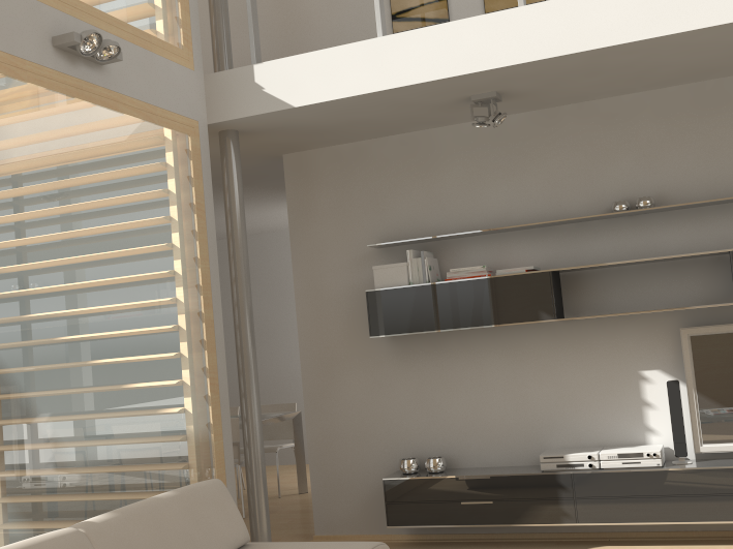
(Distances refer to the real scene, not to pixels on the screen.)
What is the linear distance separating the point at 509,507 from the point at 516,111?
246cm

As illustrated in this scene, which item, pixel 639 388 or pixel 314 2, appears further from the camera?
pixel 314 2

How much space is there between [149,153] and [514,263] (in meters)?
2.39

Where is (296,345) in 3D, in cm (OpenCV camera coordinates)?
(-81, 82, 1060)

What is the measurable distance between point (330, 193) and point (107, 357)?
243 centimetres

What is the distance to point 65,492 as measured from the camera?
3.97m

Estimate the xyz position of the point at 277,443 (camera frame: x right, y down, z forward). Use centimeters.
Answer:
(-103, 195, 1064)

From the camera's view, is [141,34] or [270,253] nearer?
[141,34]

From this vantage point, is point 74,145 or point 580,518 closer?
point 74,145

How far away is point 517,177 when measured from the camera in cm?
588

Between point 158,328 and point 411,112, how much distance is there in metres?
2.04

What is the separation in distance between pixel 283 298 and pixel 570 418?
5.49 m

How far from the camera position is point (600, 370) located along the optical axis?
5.65m

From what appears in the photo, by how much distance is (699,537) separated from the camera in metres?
5.40

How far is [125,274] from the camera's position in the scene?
4.55 m

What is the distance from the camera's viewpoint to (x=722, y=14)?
443cm

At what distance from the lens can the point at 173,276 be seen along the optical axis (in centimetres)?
494

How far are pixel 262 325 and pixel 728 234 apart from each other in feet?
20.9

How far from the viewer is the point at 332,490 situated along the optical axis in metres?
6.27

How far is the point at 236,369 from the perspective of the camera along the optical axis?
10872mm

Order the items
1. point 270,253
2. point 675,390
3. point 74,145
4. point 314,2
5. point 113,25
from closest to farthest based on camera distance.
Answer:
point 74,145, point 113,25, point 675,390, point 314,2, point 270,253

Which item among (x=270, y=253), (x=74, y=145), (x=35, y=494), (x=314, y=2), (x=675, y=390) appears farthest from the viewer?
(x=270, y=253)

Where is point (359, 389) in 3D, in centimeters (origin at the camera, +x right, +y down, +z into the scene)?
(-5, 78, 622)
